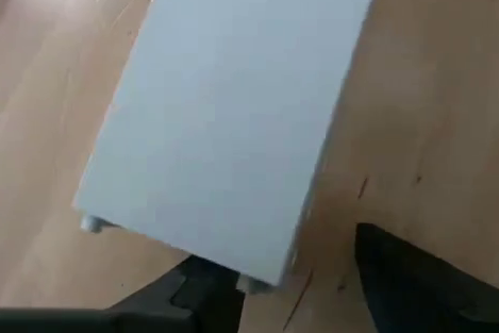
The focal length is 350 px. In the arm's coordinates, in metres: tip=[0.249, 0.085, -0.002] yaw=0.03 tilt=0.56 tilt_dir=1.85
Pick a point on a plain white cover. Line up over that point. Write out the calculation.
Plain white cover: pixel (198, 175)
Spot straight below the gripper: (300, 239)
Offset right in the image ≈ -0.019 m
Offset up in the image ≈ 0.013 m
Image right, in the arm's axes = (cos(yaw), sin(yaw)) = (cos(0.03), sin(0.03)) = (1.000, 0.030)
Image up, in the arm's axes = (-sin(yaw), cos(yaw)) = (-0.030, 1.000)
Move = offset right × image right + offset up × image up = -0.019 × (1.000, 0.030) + 0.013 × (-0.030, 1.000) = (-0.019, 0.012) m
Target = tip + move = (0.249, 0.085) + (-0.019, 0.012) = (0.230, 0.097) m
Distance to move = √((-0.019)² + 0.012²) = 0.022 m
Lined up already (within 0.02 m)? 0.022 ≥ 0.02, so no
